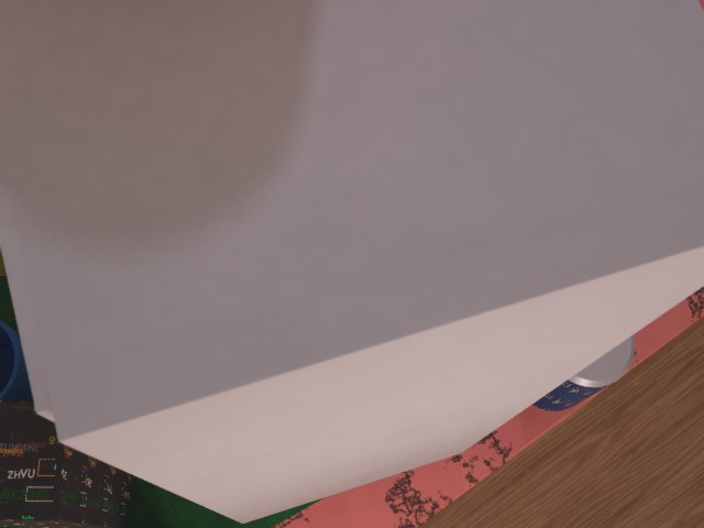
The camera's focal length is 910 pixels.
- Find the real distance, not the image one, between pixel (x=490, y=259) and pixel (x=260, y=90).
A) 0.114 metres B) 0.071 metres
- B
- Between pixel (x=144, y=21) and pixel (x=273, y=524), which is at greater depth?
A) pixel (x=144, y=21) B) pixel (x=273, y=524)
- B
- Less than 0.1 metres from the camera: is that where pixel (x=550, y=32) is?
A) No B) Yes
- A
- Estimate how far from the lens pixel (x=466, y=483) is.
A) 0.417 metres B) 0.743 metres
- B
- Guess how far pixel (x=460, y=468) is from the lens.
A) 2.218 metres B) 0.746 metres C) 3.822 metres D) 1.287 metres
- B
